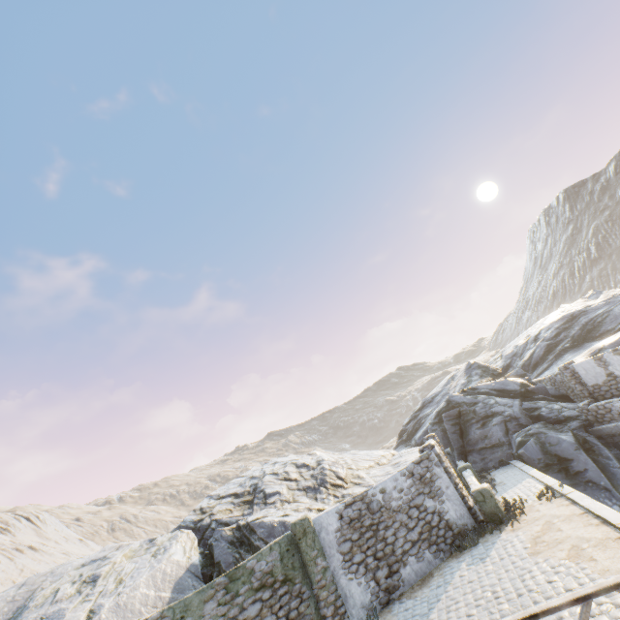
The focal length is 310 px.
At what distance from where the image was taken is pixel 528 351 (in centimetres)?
2830

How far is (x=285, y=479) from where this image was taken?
19438 mm

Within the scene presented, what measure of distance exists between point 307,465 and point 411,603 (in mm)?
12228

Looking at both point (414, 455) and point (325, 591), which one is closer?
point (325, 591)

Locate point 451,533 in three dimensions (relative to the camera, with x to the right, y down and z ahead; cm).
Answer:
(506, 796, 1105)

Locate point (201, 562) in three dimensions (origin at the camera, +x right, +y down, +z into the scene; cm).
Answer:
(-449, 1040, 1277)

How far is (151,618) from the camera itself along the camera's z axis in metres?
8.47

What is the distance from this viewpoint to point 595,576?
6.45m

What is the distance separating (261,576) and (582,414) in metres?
18.0

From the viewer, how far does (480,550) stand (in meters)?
9.92

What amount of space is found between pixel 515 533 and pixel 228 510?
45.7ft

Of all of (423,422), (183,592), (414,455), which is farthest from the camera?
(423,422)

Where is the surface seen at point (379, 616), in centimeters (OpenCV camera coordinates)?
(206, 911, 921)

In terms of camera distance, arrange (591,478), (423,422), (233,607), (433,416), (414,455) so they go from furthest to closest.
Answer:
(423,422) > (433,416) > (414,455) > (591,478) > (233,607)

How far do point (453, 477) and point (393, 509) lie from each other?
9.40 feet

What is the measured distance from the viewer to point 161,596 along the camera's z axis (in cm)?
1073

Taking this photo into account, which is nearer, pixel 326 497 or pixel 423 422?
pixel 326 497

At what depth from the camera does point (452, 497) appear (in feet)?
38.4

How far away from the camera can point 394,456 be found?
23.7 meters

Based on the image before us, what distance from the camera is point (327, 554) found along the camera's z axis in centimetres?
998

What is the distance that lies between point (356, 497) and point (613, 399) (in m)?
14.0

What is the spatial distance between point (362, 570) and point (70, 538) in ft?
237
